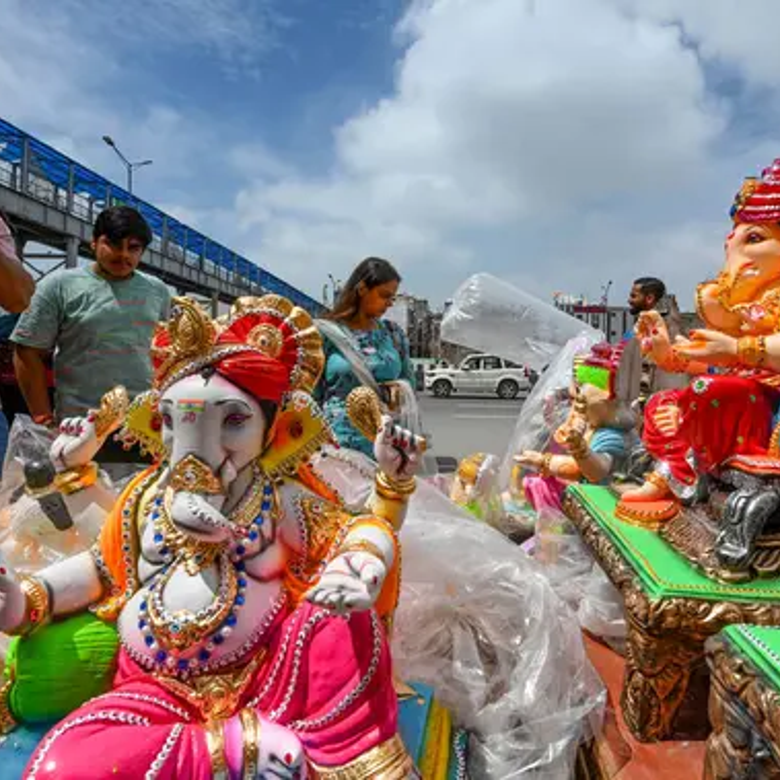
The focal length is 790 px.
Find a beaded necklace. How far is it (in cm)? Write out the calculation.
Location: (198, 554)
Edges: (159, 663), (260, 480)
Apparent size = √((260 − 159)² + (663 − 480)²) = 209 px
Real size ≈ 23.6 cm
Distance from the camera = focal length × real size / apparent size = 790 × 23.6 / 209 = 89.2 cm
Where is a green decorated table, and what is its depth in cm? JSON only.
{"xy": [688, 614], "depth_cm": 108.9}
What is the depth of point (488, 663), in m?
1.274
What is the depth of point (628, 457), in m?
1.877
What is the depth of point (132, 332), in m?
1.589
